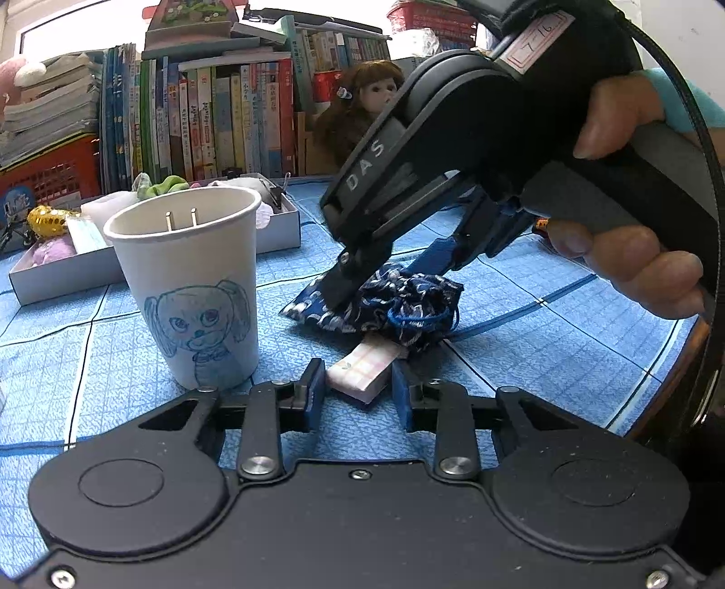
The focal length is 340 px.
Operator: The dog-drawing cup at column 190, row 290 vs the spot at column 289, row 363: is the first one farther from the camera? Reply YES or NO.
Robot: NO
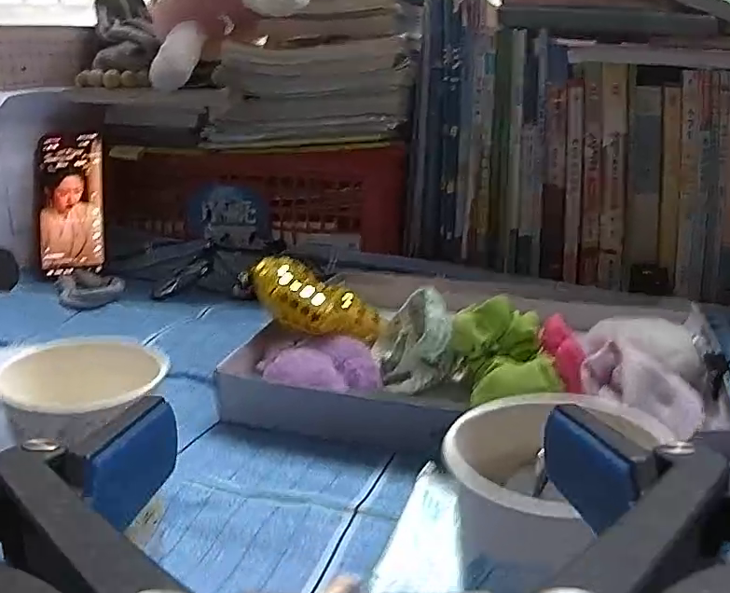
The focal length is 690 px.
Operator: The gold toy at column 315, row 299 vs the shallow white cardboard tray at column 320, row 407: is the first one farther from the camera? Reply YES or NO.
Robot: YES
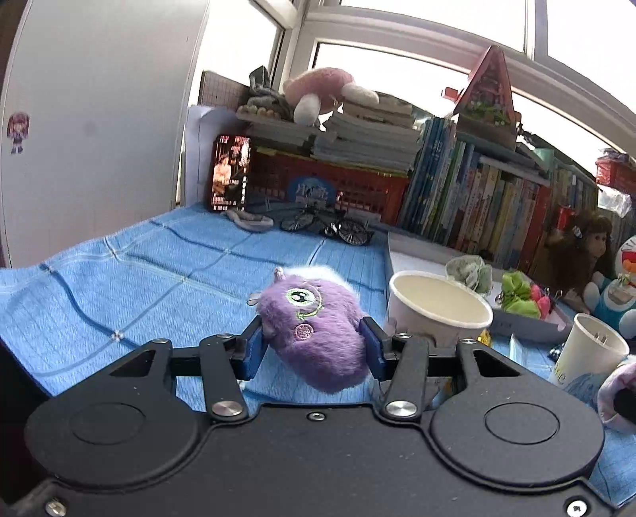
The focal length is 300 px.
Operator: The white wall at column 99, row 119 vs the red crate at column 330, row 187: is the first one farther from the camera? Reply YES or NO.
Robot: NO
